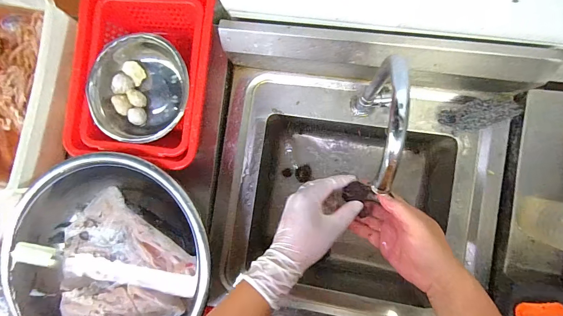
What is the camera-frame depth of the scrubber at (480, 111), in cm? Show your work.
Edge pixels: (436, 114), (521, 113)
Actual size across the line of sight ≈ 14.3 cm
Size in pixels = √((521 − 436)² + (114 − 113)²) = 85 px
Focal length ≈ 310 px
Distance from the camera = focal length × actual size ÷ size in pixels = 310 × 14.3 ÷ 85 = 52.2 cm
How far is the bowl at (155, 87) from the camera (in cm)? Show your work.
Edge pixels: (137, 33), (137, 143)
Actual size across the line of sight ≈ 19.2 cm
Size in pixels = 143 − 33 = 110 px
Distance from the camera = focal length × actual size ÷ size in pixels = 310 × 19.2 ÷ 110 = 54.1 cm
